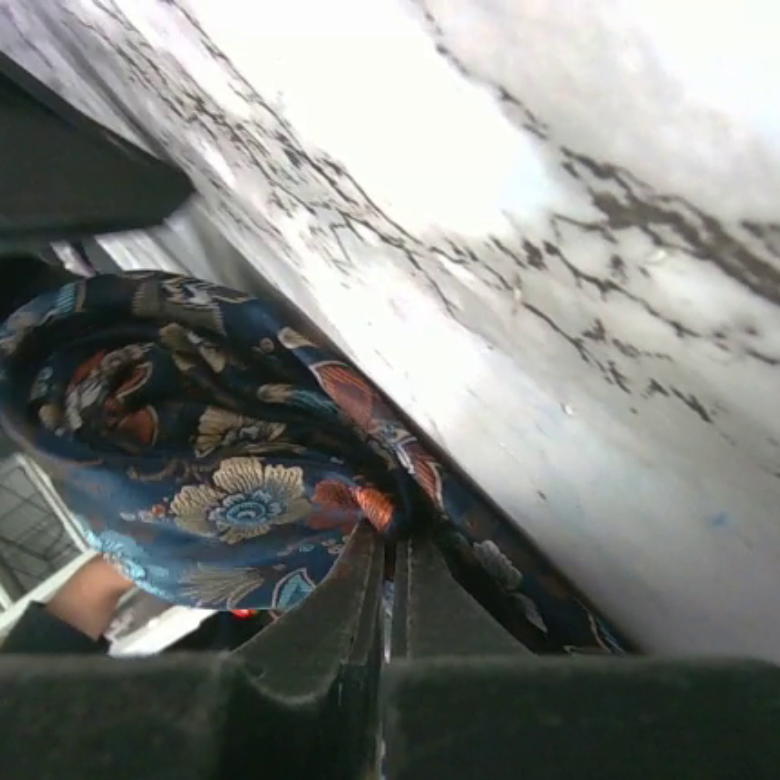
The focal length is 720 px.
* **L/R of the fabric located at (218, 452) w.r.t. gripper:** left
